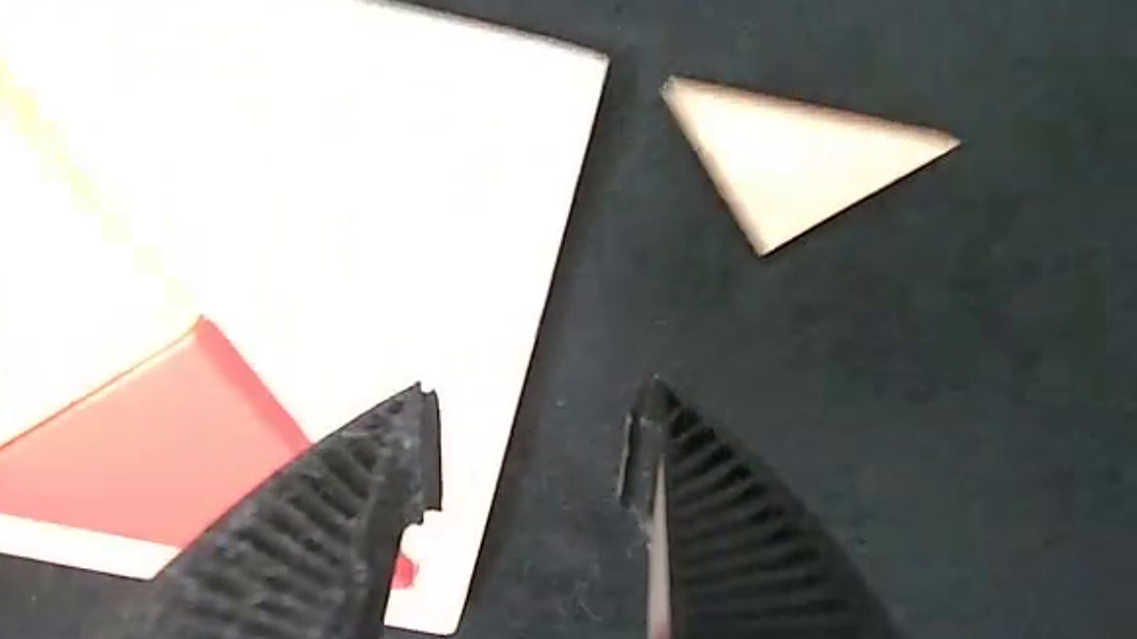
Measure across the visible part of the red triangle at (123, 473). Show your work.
Real size ≈ 3.4 cm
Endpoints: (80, 403), (169, 546)
Apparent size = sqrt((169 - 80)^2 + (546 - 403)^2) = 168 px
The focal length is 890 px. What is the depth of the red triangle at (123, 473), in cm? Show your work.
Depth = focal length * real size / apparent size = 890 * 3.4 / 168 = 18.0 cm
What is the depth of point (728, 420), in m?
0.17
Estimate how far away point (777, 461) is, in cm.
17.6
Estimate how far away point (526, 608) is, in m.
0.19
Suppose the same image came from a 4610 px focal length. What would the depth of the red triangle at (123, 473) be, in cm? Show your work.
Depth = focal length * real size / apparent size = 4610 * 3.4 / 168 = 93.3 cm
